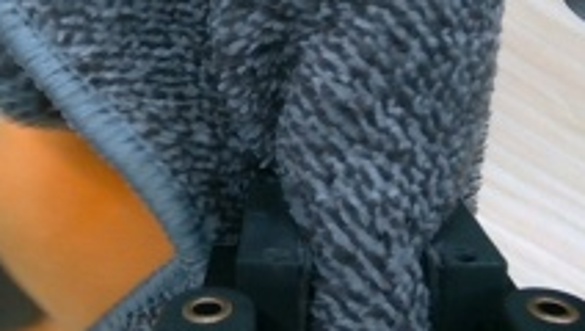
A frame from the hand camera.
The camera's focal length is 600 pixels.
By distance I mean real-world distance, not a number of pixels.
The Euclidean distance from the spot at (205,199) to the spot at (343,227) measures 2.6 centimetres.
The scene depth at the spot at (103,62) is 9.0 centimetres.
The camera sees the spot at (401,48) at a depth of 7.8 centimetres.
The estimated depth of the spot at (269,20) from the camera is 8.1 centimetres.
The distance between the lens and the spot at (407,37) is 7.8 centimetres.
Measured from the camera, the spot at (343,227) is 7.8 centimetres away.
